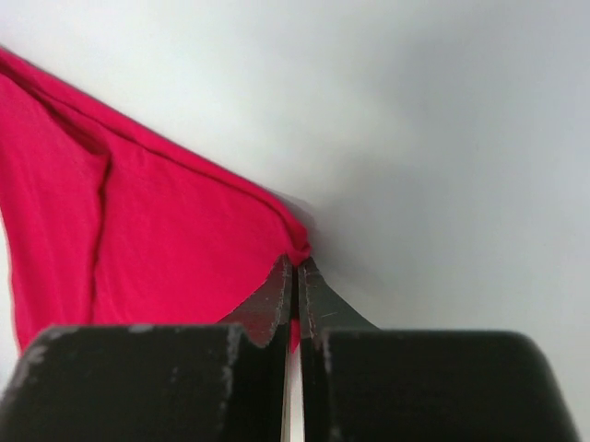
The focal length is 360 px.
Depth-wise, which is further back, the spot at pixel x=14, y=313 or the spot at pixel x=502, y=67? The spot at pixel x=14, y=313
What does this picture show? It shows a dark two-fingered gripper at the edge of a folded, pinkish-red cloth on a plain light surface.
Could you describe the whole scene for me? A bright pinkish-red piece of fabric with folds and a rounded edge lies on a plain, pale surface. Two dark gripper fingers reach in from the bottom of the view, with their tips meeting at the fabric's edge. Soft shadows fall across the otherwise bare surface.
So which is further, the point at x=138, y=249 or the spot at pixel x=530, y=261? The point at x=138, y=249
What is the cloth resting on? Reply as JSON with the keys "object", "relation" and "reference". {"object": "red cloth", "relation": "on", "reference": "pale surface"}
Tell me if the spot at pixel x=185, y=197 is beyond 5 inches from the camera. Yes
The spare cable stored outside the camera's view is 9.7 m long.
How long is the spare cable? The spare cable is 9.7 m long.
